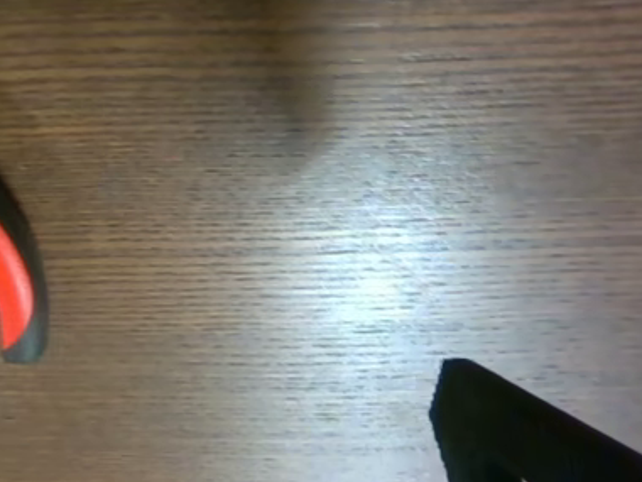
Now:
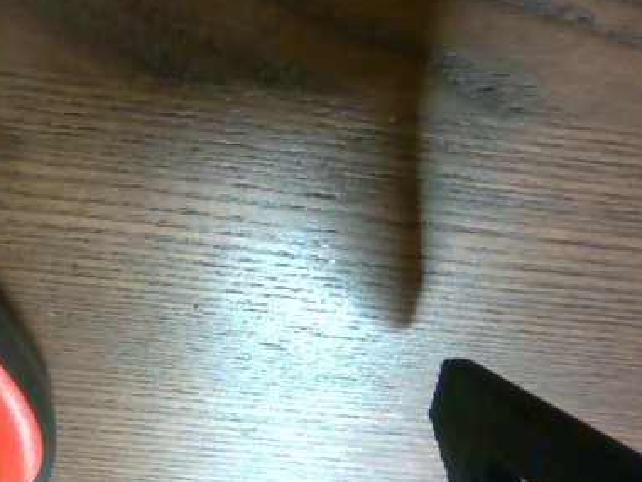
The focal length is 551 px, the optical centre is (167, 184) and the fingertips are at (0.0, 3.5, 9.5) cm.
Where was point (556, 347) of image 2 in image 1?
[469, 138]
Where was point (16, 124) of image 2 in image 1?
out of view
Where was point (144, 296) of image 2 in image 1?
[94, 138]
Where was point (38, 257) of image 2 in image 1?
[0, 114]
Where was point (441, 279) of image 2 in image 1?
[342, 83]
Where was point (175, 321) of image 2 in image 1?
[126, 159]
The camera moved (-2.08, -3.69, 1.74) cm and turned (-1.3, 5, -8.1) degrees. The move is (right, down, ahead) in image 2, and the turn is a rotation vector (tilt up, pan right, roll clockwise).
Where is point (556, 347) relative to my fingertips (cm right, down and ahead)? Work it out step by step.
In image 1: (469, 138)
Lens distortion: small
Corrected for the turn = (469, 138) rotated by (1.3, -5, 8.1) degrees = (414, 166)
Shift in y = 166 - 347 = -181 px
Pixels from centre = 166 - 184 = -18 px
Depth = (focal length * move down - pixels from centre * move ahead) / shift = (551 * (-3.69) - (-18) * 1.74) / (-181) = (-2033.19 - (-31.32)) / (-181) = -2001.87 / (-181) = 11.1 cm
Right of the camera = (x - centre x) * depth / focal length = (556 - 167) * 11.1 / 551 = 7.8 cm
Down from the camera = (y - centre y) * depth / focal length = (347 - 184) * 11.1 / 551 = 3.3 cm
Offset = (right, down, depth) - fingertips = (7.8, 3.3, 11.1) - (0.0, 3.5, 9.5) = (7.8, -0.2, 1.6) cm
Between the fingers? no
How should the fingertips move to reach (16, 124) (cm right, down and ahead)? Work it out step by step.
In image 1: out of view, so can't triangulate
Depth by eye: about 8.7 cm
Right of the camera = (x - centre x) * depth / focal length = (16 - 167) * 8.7 / 551 = -2.4 cm
Down from the camera = (y - centre y) * depth / focal length = (124 - 184) * 8.7 / 551 = -0.9 cm
Offset = (right, down, depth) - fingertips = (-2.4, -0.9, 8.7) - (0.0, 3.5, 9.5) = (-2.4, -4.4, -0.8) cm
Between the fingers? no
